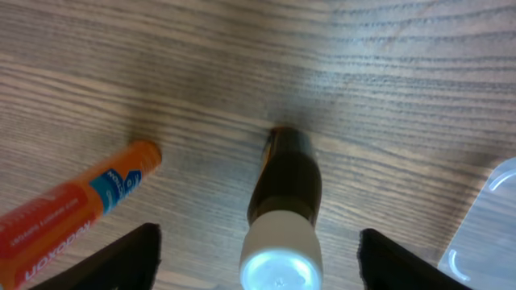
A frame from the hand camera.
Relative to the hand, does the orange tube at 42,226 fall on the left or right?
Left!
